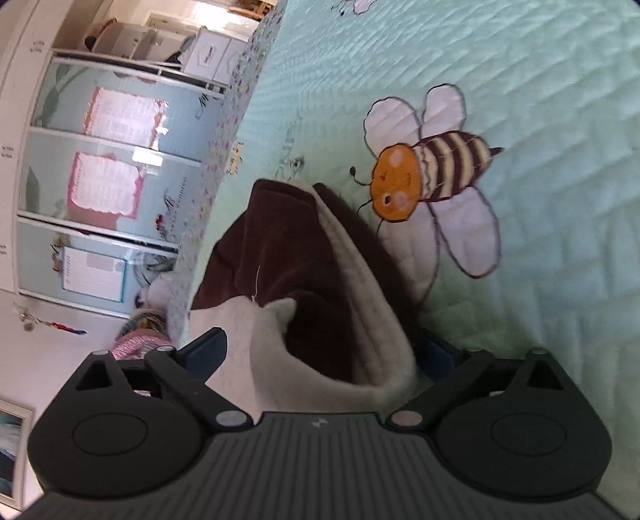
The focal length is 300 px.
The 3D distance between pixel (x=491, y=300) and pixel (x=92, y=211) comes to 2.5 m.
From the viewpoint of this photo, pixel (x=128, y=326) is 1.3 m away.
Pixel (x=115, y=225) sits 1.9 m from the camera.
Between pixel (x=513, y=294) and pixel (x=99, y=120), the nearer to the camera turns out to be pixel (x=513, y=294).
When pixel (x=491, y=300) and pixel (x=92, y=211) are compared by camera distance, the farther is pixel (x=92, y=211).
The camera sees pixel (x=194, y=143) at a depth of 1.9 m.
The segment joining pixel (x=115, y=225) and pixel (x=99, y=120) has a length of 0.8 m.
